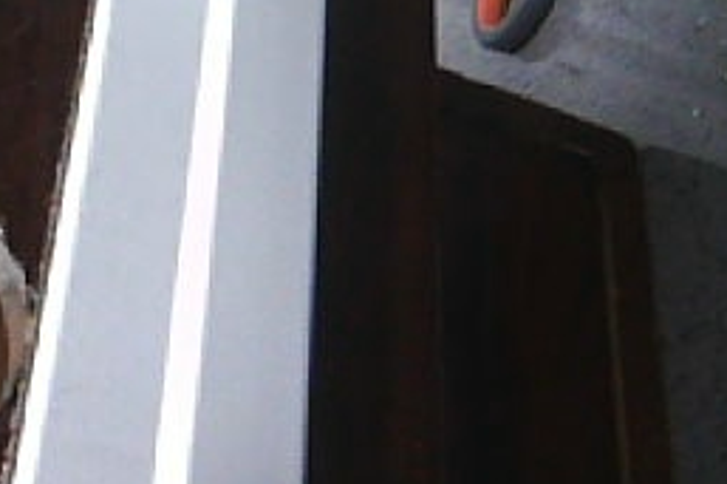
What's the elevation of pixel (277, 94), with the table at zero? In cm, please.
17.2
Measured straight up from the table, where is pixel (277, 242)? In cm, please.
17.2
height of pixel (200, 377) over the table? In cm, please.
17.8
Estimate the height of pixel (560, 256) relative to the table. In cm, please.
2.9
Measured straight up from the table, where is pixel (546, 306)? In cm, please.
3.4
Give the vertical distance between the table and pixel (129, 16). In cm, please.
18.2
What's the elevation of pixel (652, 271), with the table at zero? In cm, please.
0.0
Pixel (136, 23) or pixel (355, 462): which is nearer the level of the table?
pixel (355, 462)
